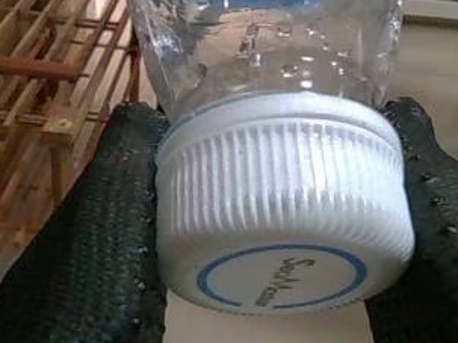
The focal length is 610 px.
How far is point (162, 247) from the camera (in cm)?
6.8
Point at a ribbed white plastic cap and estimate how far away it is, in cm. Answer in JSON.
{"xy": [281, 210], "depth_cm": 6.2}
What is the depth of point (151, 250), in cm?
6.6
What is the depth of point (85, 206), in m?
0.067
